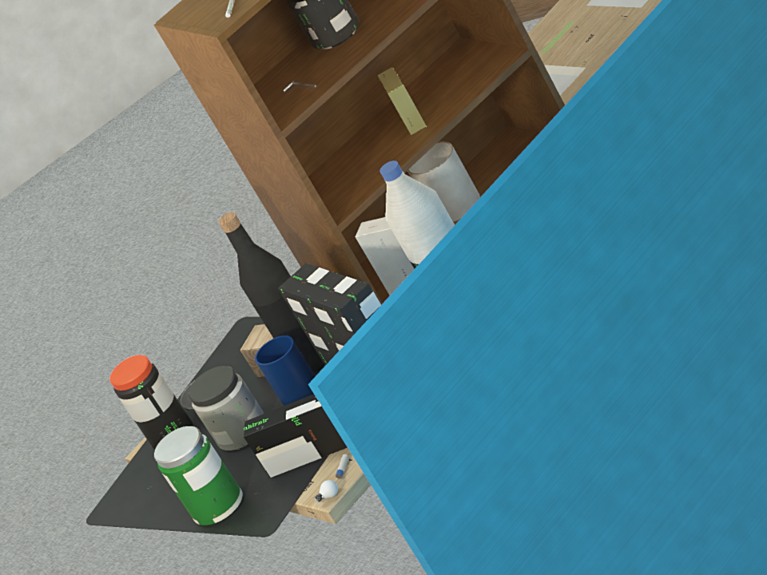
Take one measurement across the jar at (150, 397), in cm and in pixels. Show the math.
Physical size ≈ 7.5 cm
Edges: (129, 412), (168, 386)
Size in pixels = √((168 - 129)² + (412 - 386)²) = 47 px
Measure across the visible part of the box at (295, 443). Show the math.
Physical size ≈ 9.8 cm
Edges: (281, 406), (304, 464)
Size in pixels = √((304 - 281)² + (464 - 406)²) = 62 px
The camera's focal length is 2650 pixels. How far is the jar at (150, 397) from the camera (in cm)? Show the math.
Distance = focal length · physical size / size in pixels = 2650 · 7.5 / 47 = 422.9 cm
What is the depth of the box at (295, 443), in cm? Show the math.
Distance = focal length · physical size / size in pixels = 2650 · 9.8 / 62 = 418.9 cm
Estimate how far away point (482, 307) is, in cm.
383.0
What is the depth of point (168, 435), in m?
4.037
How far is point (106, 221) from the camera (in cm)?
713.9
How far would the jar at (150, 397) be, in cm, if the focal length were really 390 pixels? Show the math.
Distance = focal length · physical size / size in pixels = 390 · 7.5 / 47 = 62.2 cm
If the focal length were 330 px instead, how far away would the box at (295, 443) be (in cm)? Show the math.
Distance = focal length · physical size / size in pixels = 330 · 9.8 / 62 = 52.2 cm
